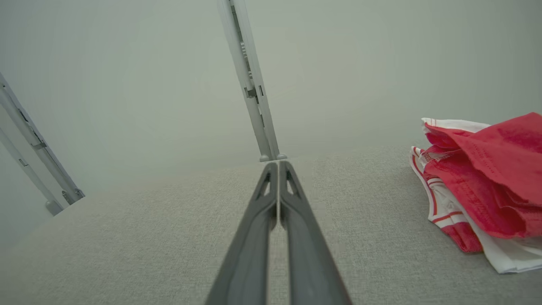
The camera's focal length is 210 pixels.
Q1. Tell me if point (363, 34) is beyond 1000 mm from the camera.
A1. no

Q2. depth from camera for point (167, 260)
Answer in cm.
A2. approx. 27.6 cm

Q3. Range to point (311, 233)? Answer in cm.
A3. approx. 6.7 cm

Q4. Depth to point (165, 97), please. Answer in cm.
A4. approx. 77.2 cm

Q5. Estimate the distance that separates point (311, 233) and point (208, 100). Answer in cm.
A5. approx. 76.0 cm

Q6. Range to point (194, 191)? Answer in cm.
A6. approx. 42.8 cm

